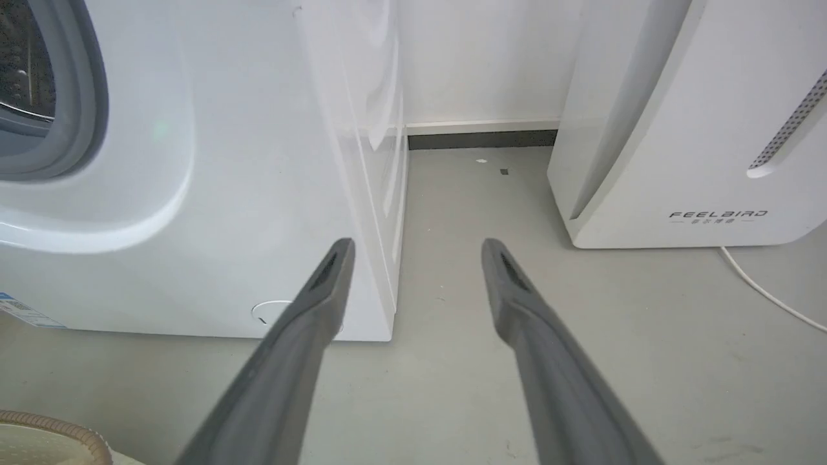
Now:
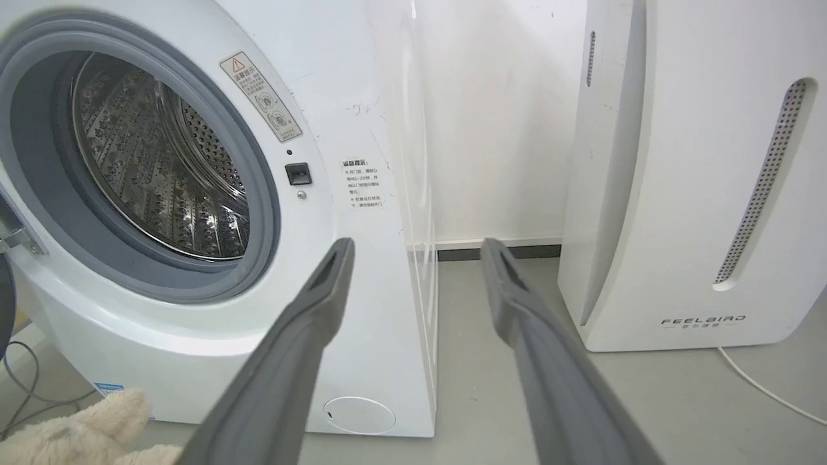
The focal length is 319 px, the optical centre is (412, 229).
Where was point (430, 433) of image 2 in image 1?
[386, 337]
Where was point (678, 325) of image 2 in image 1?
[687, 219]
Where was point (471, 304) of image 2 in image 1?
[445, 197]
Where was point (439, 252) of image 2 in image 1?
[410, 137]
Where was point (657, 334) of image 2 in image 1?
[659, 231]
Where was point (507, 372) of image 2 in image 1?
[481, 270]
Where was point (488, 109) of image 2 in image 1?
out of view
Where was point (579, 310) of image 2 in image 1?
[572, 203]
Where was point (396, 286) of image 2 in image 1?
[310, 137]
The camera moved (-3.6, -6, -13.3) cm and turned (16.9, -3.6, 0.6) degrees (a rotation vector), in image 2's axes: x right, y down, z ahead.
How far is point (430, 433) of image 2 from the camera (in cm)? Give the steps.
Match in image 1: (386, 337)
Lens distortion: small
With the camera's turn undone = (386, 337) rotated by (-16.9, 3.6, -0.6) degrees = (406, 457)
Parallax in x = 406 - 430 = -24 px
Pixels from centre = 406 - 412 = -6 px
Depth = (focal length × move right - pixels from centre × move ahead) / parallax = (319 × (-3.6) - (-6) × (-13.3)) / (-24) = (-1148.4 - 79.8) / (-24) = -1228.2 / (-24) = 51.2 cm
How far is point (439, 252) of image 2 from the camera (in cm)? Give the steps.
Match in image 1: (410, 137)
Lens distortion: small
With the camera's turn undone = (410, 137) rotated by (-16.9, 3.6, -0.6) degrees = (429, 233)
Parallax in y = 233 - 252 = -19 px
Pixels from centre = 233 - 229 = 4 px
Depth = (focal length × move down - pixels from centre × move ahead) / parallax = (319 × (-6) - 4 × (-13.3)) / (-19) = (-1914 - (-53.2)) / (-19) = -1860.8 / (-19) = 97.9 cm
